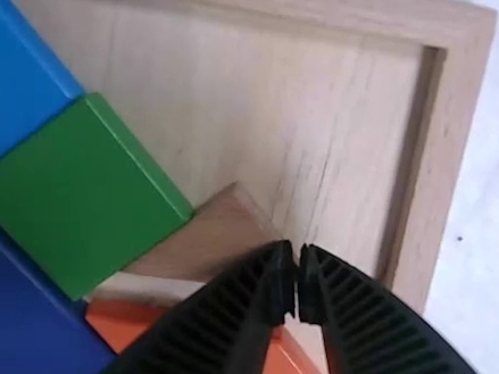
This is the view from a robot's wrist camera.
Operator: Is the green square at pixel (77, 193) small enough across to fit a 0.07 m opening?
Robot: Yes.
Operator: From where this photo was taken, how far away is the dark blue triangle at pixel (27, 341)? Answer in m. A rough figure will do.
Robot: The depth is 0.12 m.
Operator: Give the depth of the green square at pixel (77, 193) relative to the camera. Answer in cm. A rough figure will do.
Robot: 11 cm from the camera.
